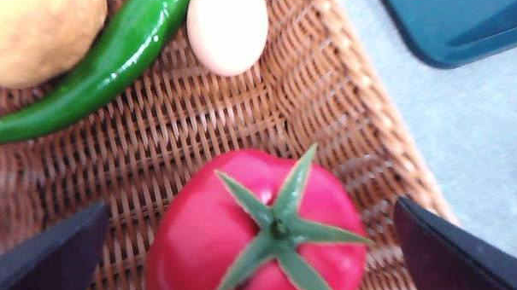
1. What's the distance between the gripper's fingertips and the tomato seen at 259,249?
1.2 centimeters
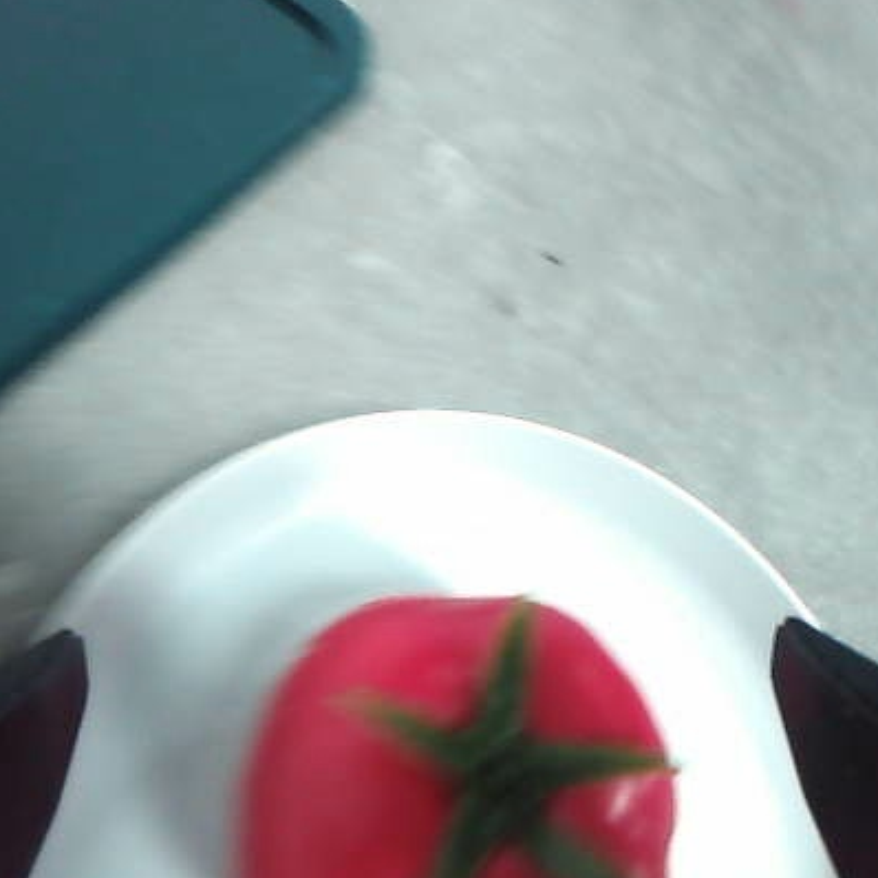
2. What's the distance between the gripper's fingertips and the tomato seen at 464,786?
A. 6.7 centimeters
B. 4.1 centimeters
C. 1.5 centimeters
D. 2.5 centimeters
B
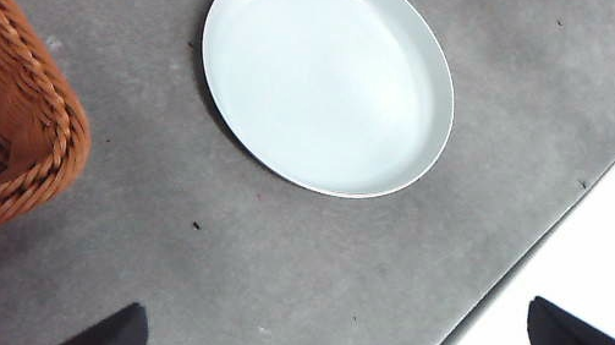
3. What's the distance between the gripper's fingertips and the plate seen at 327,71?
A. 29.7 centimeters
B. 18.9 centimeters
A
